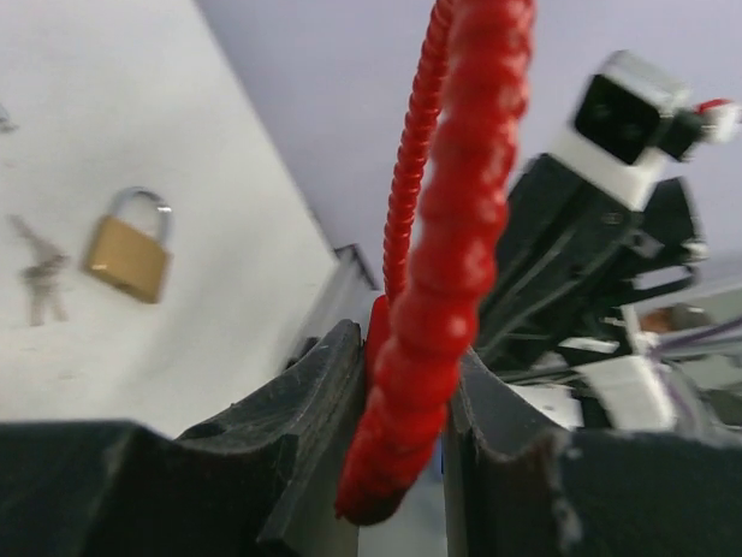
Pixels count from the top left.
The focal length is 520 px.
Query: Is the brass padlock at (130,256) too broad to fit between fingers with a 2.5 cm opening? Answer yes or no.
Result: Yes.
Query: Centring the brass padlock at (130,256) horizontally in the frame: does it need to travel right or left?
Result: Right.
